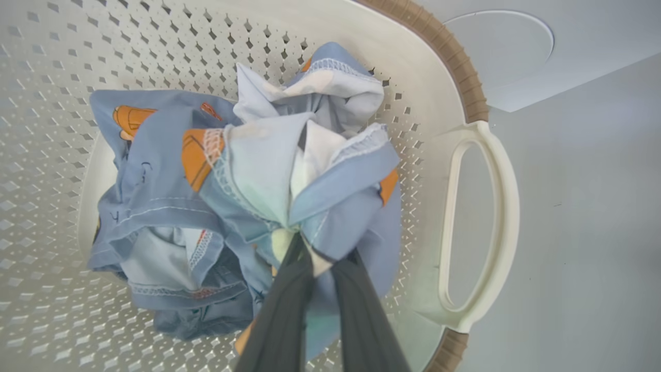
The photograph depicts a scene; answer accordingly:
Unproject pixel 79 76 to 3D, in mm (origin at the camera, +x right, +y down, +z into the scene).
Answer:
(-175, -72, 163)

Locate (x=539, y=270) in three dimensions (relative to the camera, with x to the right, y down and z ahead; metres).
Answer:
(0.265, 0.116, 0.314)

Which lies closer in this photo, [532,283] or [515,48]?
[515,48]

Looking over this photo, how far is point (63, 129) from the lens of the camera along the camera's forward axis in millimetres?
170

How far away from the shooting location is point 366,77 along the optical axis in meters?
0.134

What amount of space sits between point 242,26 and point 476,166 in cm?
29.2

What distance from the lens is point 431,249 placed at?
147mm

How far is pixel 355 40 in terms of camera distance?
14.3 centimetres

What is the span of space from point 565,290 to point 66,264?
0.532 metres

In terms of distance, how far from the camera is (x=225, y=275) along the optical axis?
0.178 m

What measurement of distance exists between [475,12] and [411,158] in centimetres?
10.9

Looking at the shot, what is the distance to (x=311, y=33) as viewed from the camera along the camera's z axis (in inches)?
5.76

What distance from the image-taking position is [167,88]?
0.638 feet

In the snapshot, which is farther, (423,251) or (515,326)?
(515,326)

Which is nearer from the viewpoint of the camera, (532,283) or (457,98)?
(457,98)

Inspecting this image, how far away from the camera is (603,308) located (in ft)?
1.089

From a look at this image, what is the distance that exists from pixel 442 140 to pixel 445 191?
3.0 cm

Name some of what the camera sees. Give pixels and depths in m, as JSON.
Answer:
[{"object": "cream-white perforated plastic basket", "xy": [454, 56], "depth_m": 0.125}]
